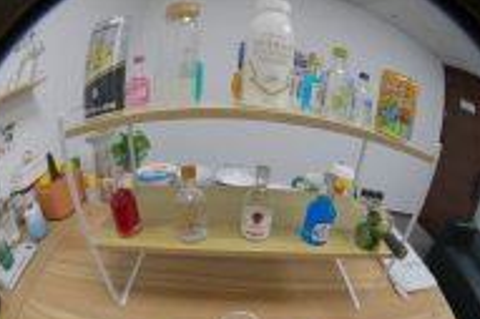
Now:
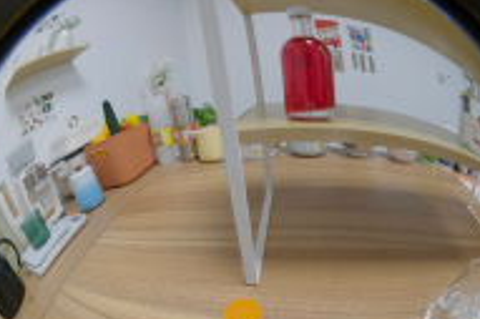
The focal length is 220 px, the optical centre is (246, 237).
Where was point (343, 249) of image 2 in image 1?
[177, 289]
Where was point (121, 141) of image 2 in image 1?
[59, 185]
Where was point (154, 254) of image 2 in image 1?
[76, 283]
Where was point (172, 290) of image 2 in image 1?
[84, 306]
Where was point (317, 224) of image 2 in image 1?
[169, 269]
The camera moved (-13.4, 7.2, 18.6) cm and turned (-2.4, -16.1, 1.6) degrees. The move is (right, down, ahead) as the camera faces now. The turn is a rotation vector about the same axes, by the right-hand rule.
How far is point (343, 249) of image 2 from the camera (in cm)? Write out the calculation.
Match in image 1: (177, 289)
Lens distortion: too large to triangulate
Depth: about 25.5 cm
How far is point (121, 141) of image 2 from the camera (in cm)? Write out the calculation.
Match in image 1: (59, 185)
Lens distortion: too large to triangulate
Depth: about 46.0 cm
